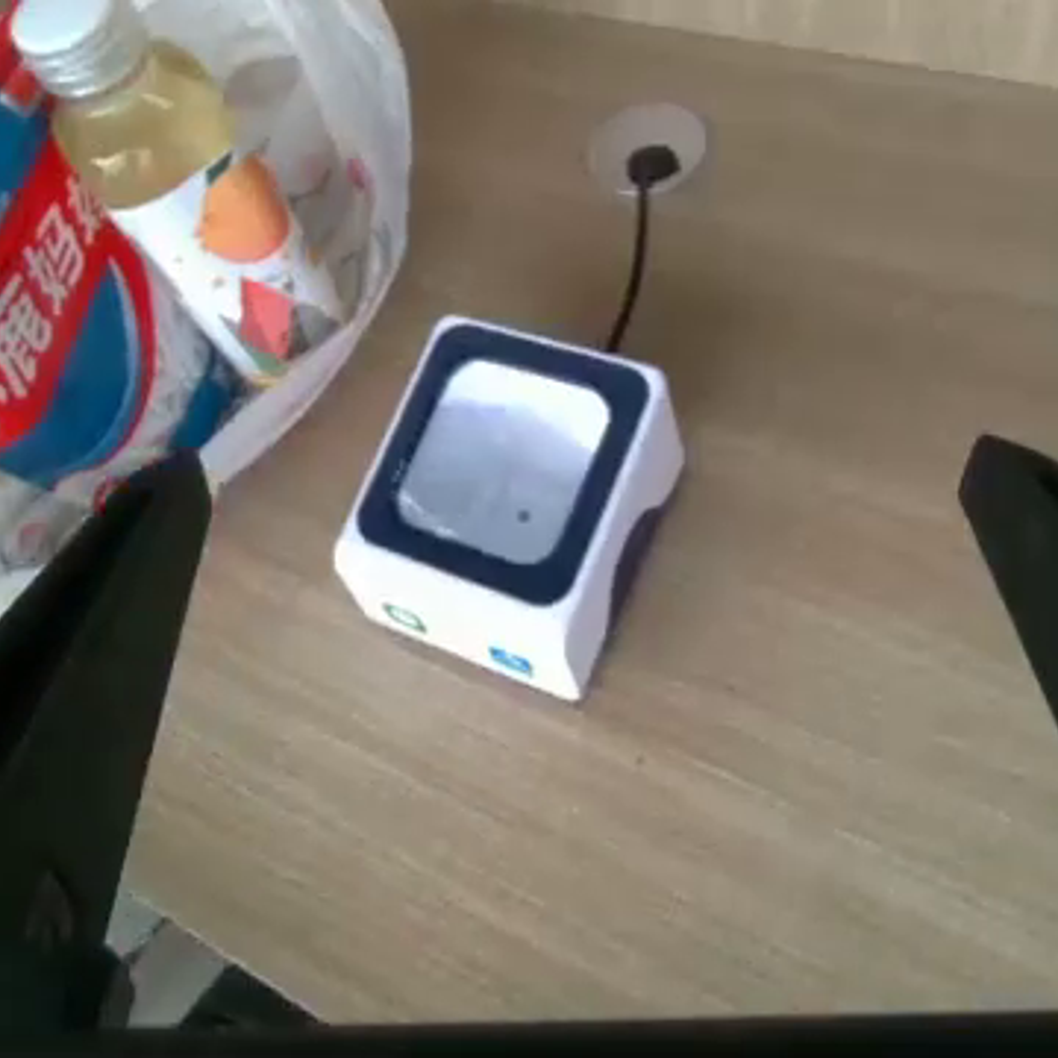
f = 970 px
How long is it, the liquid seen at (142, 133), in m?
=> close to 0.056m
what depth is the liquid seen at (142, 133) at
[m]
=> Around 0.327m.
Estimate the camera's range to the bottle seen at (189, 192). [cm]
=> 34.6cm.
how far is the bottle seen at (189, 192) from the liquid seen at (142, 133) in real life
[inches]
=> ~1.0in
